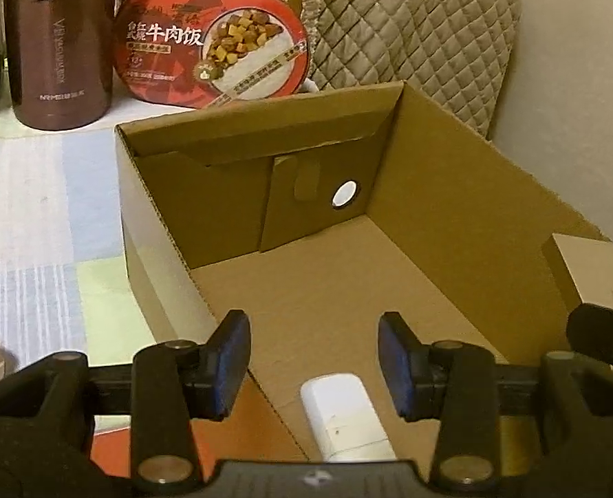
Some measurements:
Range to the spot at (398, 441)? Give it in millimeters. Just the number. 293
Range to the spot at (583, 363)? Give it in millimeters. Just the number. 89
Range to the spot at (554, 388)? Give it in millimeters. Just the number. 82
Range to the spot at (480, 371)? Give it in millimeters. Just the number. 91
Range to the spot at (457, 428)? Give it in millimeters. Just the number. 74
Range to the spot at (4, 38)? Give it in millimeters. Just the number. 432
